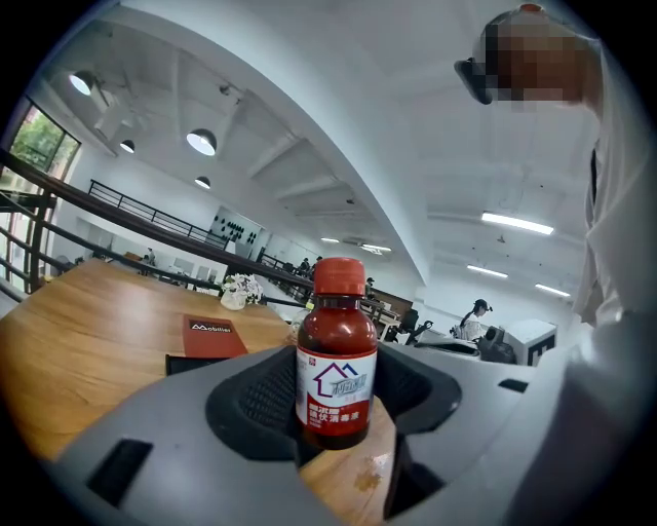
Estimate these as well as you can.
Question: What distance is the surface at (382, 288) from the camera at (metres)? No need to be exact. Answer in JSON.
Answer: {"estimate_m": 6.0}

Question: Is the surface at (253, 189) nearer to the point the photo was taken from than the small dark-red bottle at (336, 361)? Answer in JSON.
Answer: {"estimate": false}

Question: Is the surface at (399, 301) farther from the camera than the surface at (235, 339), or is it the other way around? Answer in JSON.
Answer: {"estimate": "surface at (399, 301)"}

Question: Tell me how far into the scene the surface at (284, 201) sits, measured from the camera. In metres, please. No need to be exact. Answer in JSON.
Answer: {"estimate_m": 5.9}

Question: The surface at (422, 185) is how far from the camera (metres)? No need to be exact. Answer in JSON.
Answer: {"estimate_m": 2.7}

